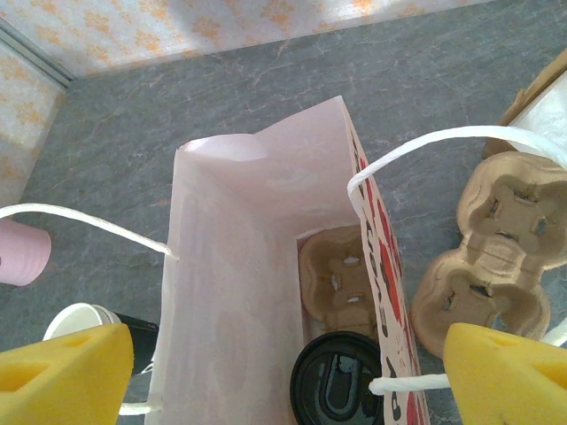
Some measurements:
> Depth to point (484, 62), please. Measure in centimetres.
45.5cm.
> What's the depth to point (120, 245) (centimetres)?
56.6cm.
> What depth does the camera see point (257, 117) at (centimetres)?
56.1cm.
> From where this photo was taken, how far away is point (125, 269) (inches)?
21.4in.
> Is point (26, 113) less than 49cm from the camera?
No.
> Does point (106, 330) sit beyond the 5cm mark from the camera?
Yes.
